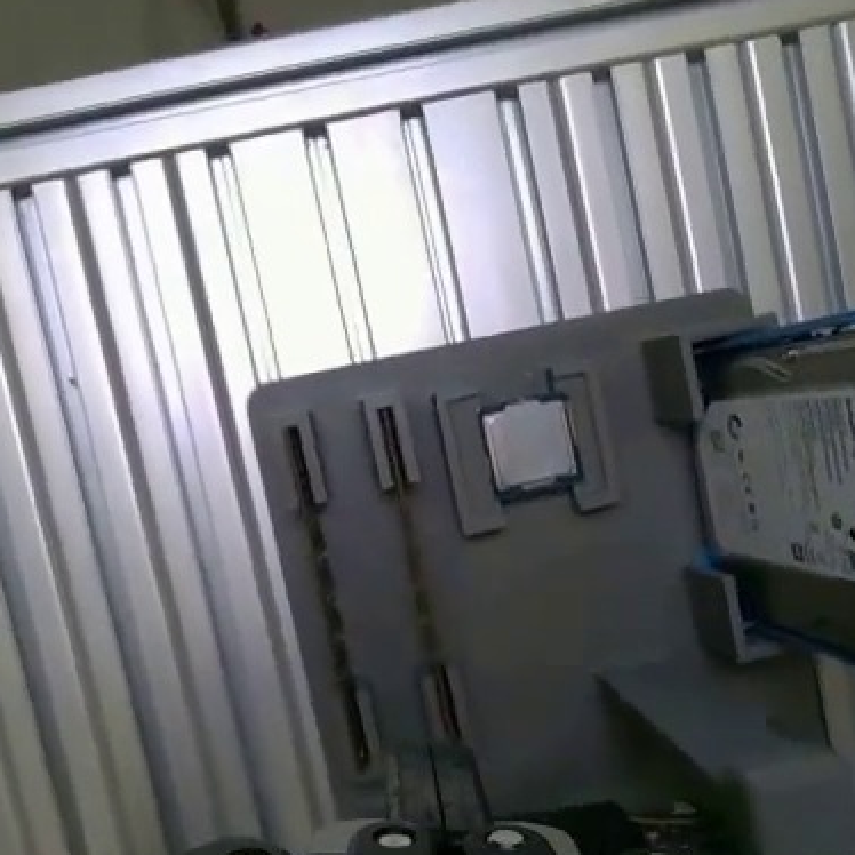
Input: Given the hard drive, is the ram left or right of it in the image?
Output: Left.
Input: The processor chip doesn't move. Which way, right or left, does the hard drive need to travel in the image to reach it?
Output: Left.
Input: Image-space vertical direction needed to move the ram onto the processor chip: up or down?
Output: Up.
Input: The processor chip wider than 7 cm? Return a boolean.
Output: False
